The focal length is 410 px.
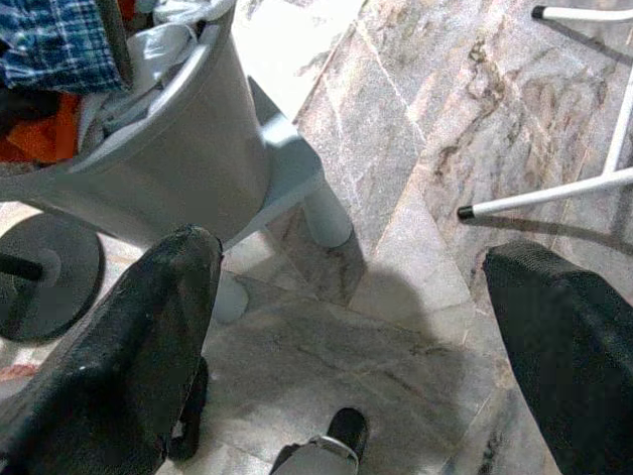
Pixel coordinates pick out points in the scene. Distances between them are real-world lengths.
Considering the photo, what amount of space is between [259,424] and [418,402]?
30.4cm

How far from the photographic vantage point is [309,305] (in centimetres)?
83.4

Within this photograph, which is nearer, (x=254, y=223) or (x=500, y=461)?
(x=254, y=223)

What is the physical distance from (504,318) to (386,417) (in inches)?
29.00

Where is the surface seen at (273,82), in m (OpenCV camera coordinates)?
(-0.107, -0.389, 1.014)

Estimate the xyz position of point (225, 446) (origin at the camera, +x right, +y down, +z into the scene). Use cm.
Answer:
(-17.4, 39.9, 77.6)

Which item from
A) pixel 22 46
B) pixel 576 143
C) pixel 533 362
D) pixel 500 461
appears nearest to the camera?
pixel 533 362

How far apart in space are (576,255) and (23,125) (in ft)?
2.906

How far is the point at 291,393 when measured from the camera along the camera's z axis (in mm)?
789

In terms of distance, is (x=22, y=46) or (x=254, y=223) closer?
(x=22, y=46)

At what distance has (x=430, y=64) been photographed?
0.964m

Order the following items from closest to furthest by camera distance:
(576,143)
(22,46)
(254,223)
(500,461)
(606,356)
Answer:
(606,356) < (22,46) < (254,223) < (500,461) < (576,143)

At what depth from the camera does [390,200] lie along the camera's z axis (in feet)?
2.876

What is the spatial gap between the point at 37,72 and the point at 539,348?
12.83 inches

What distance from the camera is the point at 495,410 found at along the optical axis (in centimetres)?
73.1

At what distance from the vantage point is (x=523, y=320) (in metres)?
0.084

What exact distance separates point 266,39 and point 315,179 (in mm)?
611

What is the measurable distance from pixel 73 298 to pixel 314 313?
0.542 m

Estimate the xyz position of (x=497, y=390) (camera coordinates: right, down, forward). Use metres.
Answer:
(0.330, 0.279, 0.740)

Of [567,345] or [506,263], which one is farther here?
[506,263]

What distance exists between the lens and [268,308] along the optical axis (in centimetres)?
84.4

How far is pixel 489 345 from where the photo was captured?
0.765m

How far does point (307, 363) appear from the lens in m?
0.801
